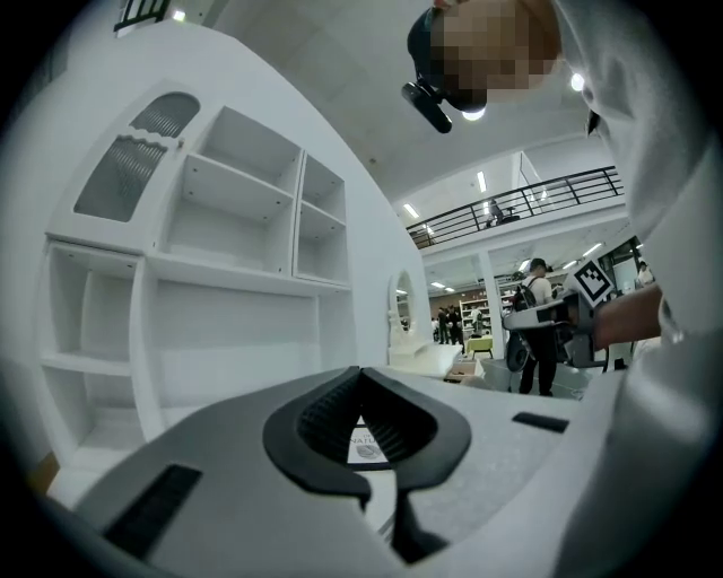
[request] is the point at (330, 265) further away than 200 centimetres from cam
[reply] No
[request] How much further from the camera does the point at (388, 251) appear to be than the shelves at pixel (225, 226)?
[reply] About 110 centimetres
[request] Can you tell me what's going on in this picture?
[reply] A fisheye view looks past black gripper jaws toward an empty white shelving unit, with a person close by on the right and other people in a large indoor space behind.
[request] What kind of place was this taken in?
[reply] A large indoor hall with a balcony
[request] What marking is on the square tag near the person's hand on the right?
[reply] It has a black-and-white blocky pattern, like a fiducial marker.
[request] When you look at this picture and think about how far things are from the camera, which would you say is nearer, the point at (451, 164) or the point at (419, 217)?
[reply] The point at (451, 164)
